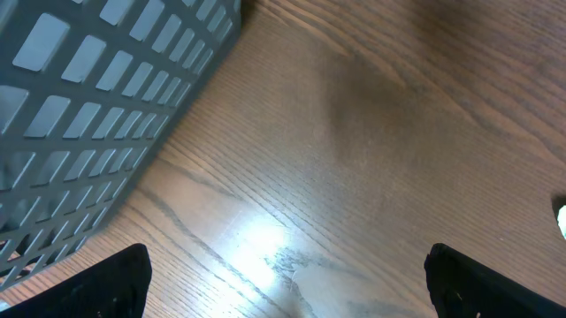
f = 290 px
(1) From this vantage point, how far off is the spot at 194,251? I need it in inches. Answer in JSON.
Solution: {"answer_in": 12.3}
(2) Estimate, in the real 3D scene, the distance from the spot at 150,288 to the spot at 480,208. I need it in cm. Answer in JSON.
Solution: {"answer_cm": 35.3}
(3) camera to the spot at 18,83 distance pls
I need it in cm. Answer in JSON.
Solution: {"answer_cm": 12.4}
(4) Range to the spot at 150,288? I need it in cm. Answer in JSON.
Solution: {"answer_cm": 31.9}
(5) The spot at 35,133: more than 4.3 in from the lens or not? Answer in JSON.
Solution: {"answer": true}
